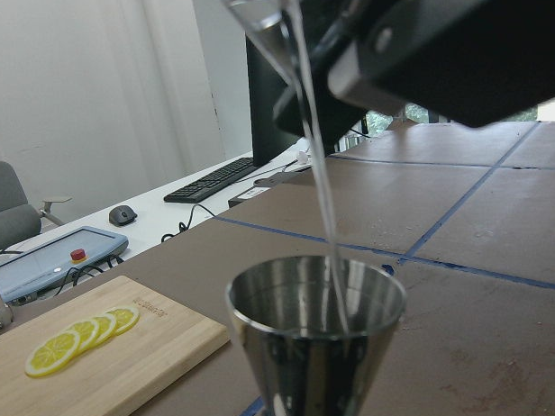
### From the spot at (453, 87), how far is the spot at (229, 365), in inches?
15.2 in.

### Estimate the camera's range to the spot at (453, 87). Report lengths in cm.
7.9 cm.

